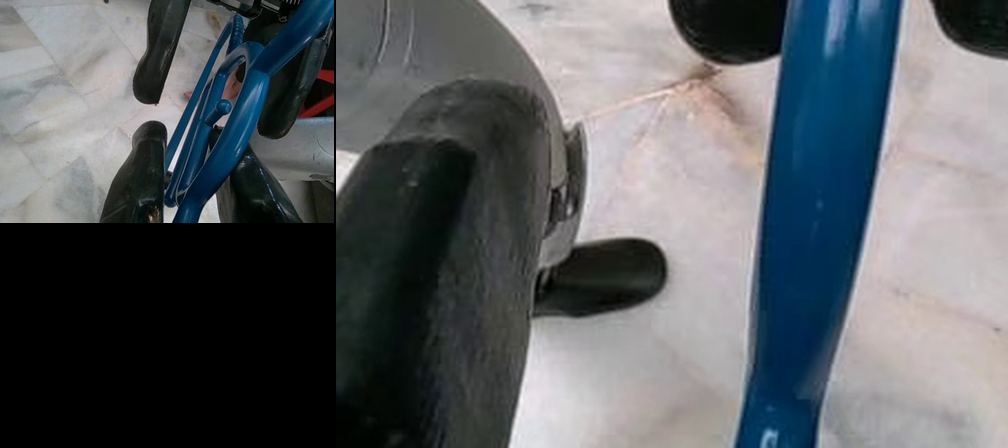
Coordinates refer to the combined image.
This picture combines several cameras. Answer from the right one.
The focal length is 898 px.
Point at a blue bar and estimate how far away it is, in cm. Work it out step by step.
Pixel: (827, 174)
Edges: (779, 91), (887, 106)
Size in pixels = √((887 − 779)² + (106 − 91)²) = 109 px
Physical size ≈ 1.0 cm
Depth = focal length × physical size / size in pixels = 898 × 1.0 / 109 = 8.2 cm
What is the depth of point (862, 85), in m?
0.083
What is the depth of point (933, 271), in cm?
86.2
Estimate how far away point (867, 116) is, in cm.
8.3
